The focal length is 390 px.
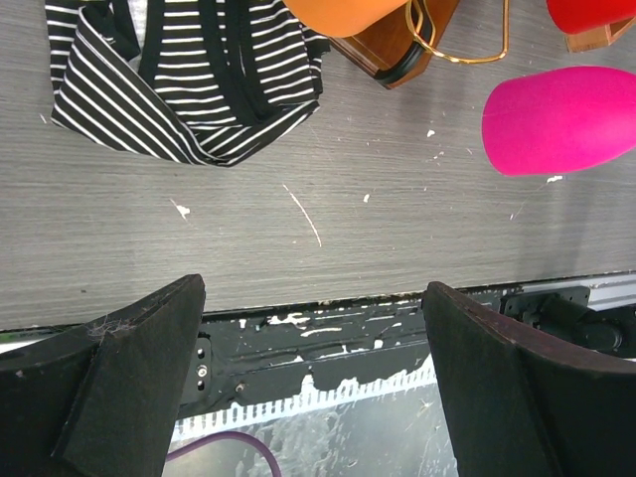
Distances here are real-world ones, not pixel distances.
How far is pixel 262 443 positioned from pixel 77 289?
262 mm

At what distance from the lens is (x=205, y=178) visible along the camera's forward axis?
34.8 cm

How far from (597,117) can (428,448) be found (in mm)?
496

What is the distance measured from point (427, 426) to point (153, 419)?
535 mm

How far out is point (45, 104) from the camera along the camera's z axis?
287mm

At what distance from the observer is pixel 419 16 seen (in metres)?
0.30

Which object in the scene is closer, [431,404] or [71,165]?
[71,165]

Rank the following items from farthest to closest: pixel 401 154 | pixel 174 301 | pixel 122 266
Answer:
pixel 401 154, pixel 122 266, pixel 174 301

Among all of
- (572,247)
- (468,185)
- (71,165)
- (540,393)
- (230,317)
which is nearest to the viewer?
(540,393)

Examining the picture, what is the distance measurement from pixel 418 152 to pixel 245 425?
35.9 centimetres

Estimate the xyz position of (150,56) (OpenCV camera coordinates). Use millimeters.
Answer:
(-126, -139, 290)

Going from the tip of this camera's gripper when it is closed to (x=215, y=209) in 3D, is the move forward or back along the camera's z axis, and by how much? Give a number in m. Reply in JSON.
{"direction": "forward", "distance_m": 0.209}

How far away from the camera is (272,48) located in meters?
0.33

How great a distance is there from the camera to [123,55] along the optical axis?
0.28 metres

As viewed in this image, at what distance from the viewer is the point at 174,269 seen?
1.169 feet

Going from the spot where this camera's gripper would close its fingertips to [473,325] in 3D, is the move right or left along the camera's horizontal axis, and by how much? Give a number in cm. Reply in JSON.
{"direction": "right", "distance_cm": 4.3}

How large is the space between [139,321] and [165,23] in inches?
10.98

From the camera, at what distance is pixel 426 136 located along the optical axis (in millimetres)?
436

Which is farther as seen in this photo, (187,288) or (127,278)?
(127,278)

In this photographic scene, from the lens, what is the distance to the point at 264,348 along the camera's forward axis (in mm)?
414

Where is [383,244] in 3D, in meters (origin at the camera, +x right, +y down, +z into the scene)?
(0.074, 0.005, 0.447)

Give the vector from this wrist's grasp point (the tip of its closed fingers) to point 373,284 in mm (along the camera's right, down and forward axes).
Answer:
(66, 35, 305)

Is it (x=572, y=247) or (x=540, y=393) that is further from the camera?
(x=572, y=247)

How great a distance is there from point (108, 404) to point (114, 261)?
28.2 cm

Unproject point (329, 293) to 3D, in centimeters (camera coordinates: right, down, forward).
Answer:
(1.2, 5.9, 43.3)

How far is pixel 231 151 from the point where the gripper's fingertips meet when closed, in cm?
23.2

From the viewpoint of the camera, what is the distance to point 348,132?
0.40m
